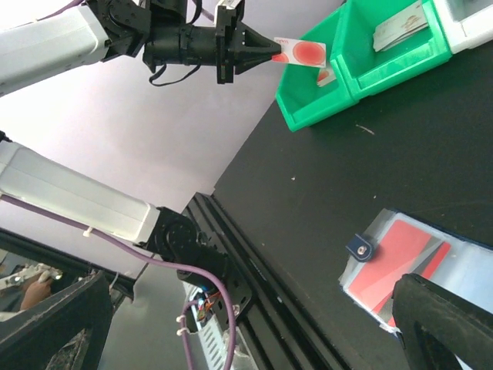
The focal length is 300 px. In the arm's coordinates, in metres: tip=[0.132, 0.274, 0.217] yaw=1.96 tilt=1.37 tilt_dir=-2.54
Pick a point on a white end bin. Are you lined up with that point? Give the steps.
White end bin: at (466, 19)
Going straight down, the gripper lands: below the picture
Error right in the picture ≈ 0.158 m
Error up in the picture ≈ 0.301 m
Picture right, in the arm's axes = (cos(yaw), sin(yaw)) = (cos(1.96), sin(1.96)) = (-0.379, 0.925)
Picture up, in the arm's axes = (-sin(yaw), cos(yaw)) = (-0.925, -0.379)
Move = error right × picture right + error up × picture up = 0.158 × (-0.379, 0.925) + 0.301 × (-0.925, -0.379) = (-0.338, 0.032) m
Goal = tip + move = (0.132, 0.274) + (-0.338, 0.032) = (-0.206, 0.306) m
Distance to move = √((-0.338)² + 0.032²) = 0.340 m
Lined up (within 0.02 m)? 0.340 ≥ 0.02, so no
